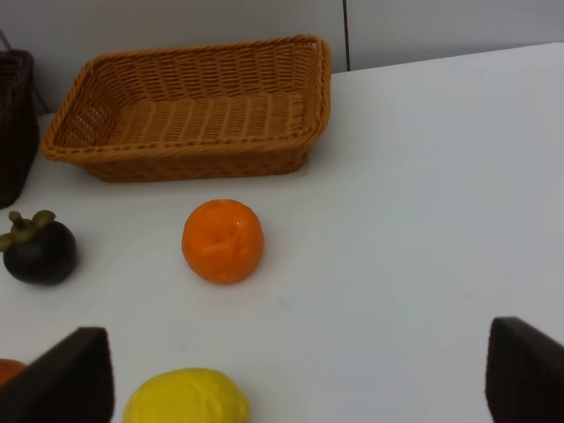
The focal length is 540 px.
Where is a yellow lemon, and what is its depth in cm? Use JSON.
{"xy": [195, 396], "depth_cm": 34.5}
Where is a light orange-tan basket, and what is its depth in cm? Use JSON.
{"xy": [240, 109], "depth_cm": 64.5}
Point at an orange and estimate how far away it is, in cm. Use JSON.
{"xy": [222, 238], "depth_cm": 44.5}
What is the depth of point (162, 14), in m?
0.64
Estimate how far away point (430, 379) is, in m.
0.39
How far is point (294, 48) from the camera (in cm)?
62.1
